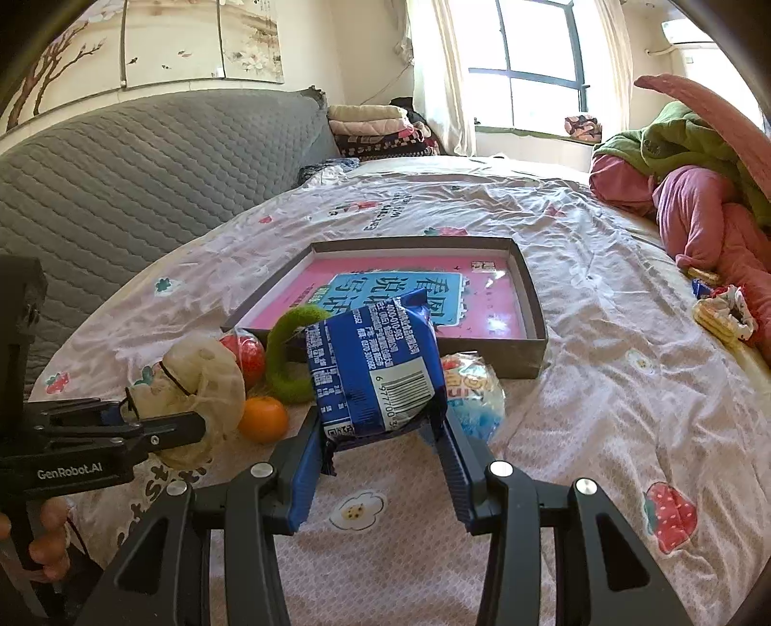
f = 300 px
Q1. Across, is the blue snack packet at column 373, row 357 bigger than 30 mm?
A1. Yes.

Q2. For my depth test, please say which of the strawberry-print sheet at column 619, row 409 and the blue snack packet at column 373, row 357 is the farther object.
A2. The strawberry-print sheet.

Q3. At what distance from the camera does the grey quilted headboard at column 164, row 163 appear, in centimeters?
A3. 59.1 cm.

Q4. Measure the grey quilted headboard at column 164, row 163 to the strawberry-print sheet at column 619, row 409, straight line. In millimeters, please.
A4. 1100 mm.

